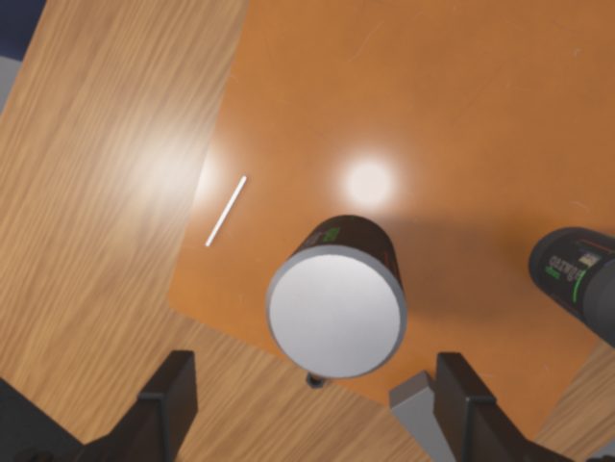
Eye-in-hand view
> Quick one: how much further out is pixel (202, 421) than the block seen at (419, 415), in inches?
3
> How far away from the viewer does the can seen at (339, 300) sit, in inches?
7
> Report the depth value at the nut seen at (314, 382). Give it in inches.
12
